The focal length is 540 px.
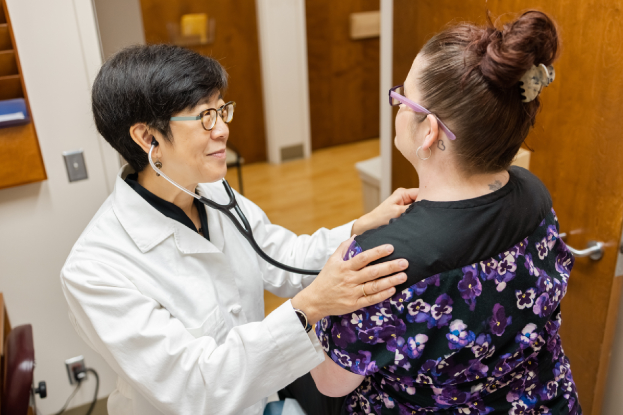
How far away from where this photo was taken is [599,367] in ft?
4.76

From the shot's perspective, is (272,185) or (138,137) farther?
(272,185)

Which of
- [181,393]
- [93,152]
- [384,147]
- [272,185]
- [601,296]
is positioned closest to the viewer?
[181,393]

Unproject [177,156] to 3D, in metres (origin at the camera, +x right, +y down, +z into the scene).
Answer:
(-0.27, -0.10, 1.09)

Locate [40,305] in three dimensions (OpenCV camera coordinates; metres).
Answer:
(-0.87, 0.31, 1.72)

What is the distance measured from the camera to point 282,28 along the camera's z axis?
13.8 ft

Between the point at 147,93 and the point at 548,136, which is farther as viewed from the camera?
the point at 548,136

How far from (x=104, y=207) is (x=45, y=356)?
2.96ft

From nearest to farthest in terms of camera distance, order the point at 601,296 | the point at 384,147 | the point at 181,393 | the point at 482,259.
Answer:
the point at 482,259 < the point at 181,393 < the point at 601,296 < the point at 384,147

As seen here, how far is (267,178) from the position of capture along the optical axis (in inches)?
171

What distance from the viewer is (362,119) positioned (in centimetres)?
502

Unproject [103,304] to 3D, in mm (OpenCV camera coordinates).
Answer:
(-388, 182, 1003)

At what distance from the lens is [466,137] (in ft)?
2.72

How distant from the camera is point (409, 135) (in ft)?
2.95

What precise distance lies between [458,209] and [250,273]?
2.01 feet

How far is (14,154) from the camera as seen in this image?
151cm

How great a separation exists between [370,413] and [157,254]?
0.53m

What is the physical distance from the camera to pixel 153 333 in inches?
38.9

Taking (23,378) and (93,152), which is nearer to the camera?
(23,378)

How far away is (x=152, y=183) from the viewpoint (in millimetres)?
1183

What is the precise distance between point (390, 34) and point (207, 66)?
1.11 metres

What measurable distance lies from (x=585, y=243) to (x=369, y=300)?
817 mm

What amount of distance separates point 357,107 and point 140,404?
411 centimetres
